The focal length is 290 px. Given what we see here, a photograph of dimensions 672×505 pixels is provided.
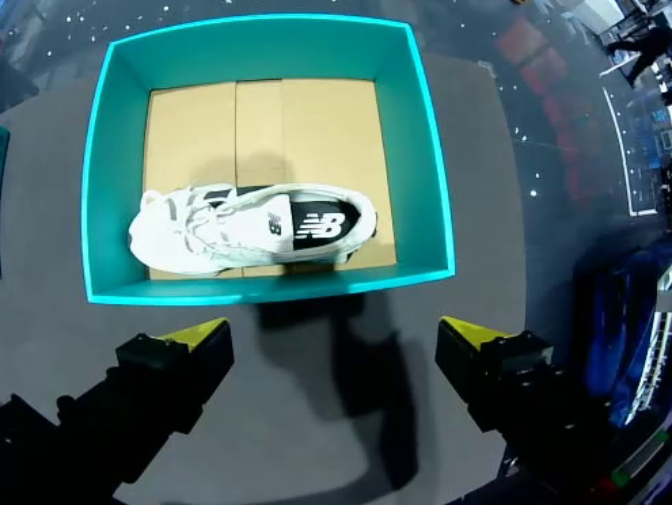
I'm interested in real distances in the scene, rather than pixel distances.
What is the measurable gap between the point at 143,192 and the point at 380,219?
1.122 ft

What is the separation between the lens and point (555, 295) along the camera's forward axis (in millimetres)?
1329

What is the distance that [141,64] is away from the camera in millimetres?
251

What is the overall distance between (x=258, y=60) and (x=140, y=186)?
237mm

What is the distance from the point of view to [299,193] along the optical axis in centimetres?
29.9

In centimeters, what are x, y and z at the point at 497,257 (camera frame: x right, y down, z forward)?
(28.0, 1.4, 44.6)

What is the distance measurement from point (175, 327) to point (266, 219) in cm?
22.8

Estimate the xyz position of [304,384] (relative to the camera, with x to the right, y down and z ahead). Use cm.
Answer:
(-4.5, 19.4, 38.7)

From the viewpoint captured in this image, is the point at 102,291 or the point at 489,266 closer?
the point at 102,291

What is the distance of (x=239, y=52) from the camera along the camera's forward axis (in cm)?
28.2

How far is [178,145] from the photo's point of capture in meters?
0.340

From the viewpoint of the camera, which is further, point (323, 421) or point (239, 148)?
point (323, 421)

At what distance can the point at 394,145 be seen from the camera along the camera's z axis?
0.359 metres

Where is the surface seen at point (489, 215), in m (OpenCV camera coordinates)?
(0.263, -0.058, 0.442)

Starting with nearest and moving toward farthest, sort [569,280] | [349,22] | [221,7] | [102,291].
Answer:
[102,291] → [349,22] → [221,7] → [569,280]

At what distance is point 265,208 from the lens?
0.885 ft

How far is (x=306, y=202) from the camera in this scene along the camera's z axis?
13.00 inches

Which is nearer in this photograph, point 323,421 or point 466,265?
point 323,421

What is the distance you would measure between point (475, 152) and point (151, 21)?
0.651 m

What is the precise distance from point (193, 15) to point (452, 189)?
55.3 cm

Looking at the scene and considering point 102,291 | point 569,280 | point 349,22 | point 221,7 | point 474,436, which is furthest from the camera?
point 569,280

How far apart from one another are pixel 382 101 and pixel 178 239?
328mm

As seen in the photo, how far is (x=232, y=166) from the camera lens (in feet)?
1.170
